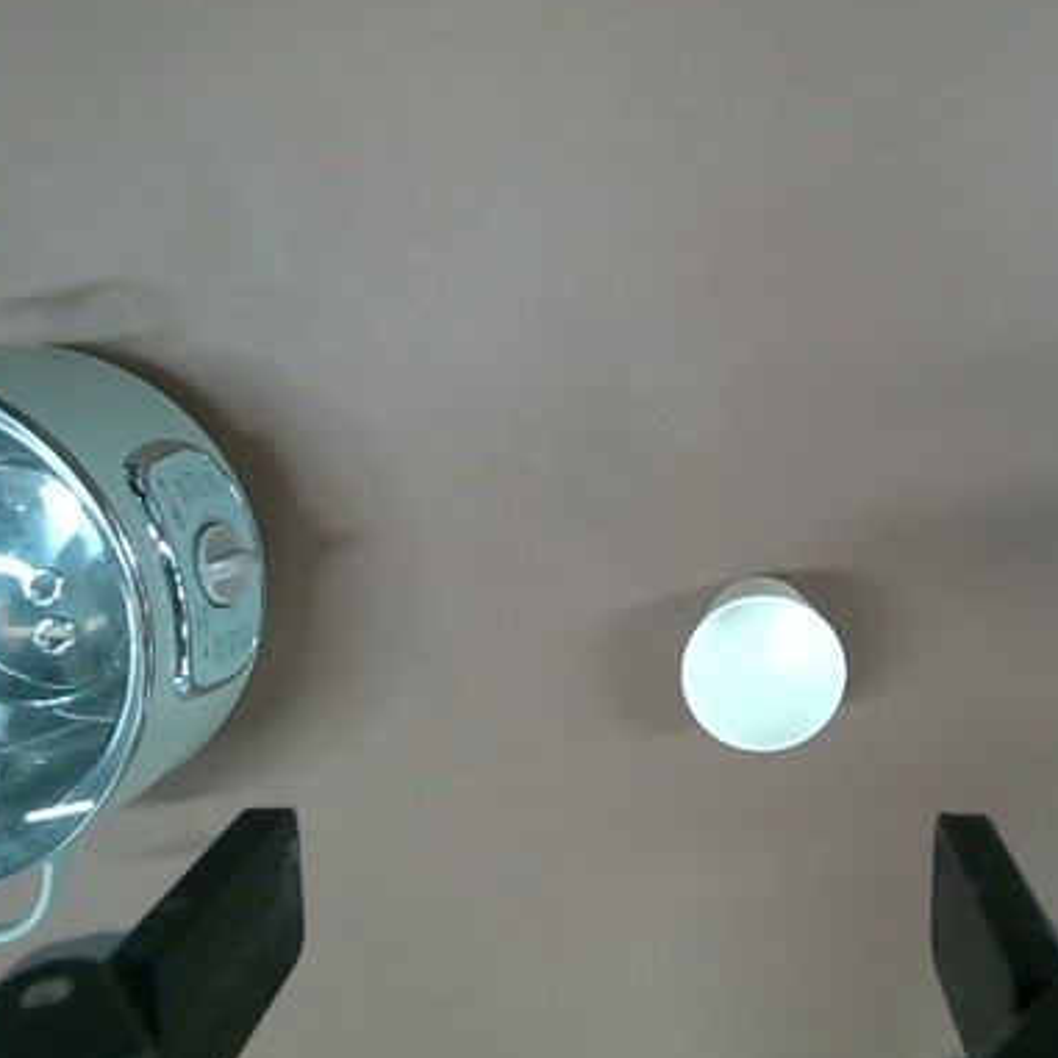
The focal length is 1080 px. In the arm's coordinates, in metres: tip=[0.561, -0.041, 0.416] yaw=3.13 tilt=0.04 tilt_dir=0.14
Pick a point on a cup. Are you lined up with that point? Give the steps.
Cup: pixel (765, 662)
Spot straight below the gripper: (697, 506)
Error right in the image ≈ 0.033 m
Error up in the image ≈ -0.064 m
Image right, in the arm's axes = (cos(yaw), sin(yaw)) = (cos(3.13), sin(3.13)) = (-1.000, 0.012)
Image up, in the arm's axes = (-sin(yaw), cos(yaw)) = (-0.012, -1.000)
Move = error right × image right + error up × image up = 0.033 × (-1.000, 0.012) + (-0.064) × (-0.012, -1.000) = (-0.032, 0.064) m
Goal = tip + move = (0.561, -0.041) + (-0.032, 0.064) = (0.529, 0.023) m
Length of the move = √((-0.032)² + 0.064²) = 0.072 m
Lined up (within 0.02 m)? 0.072 ≥ 0.02, so no
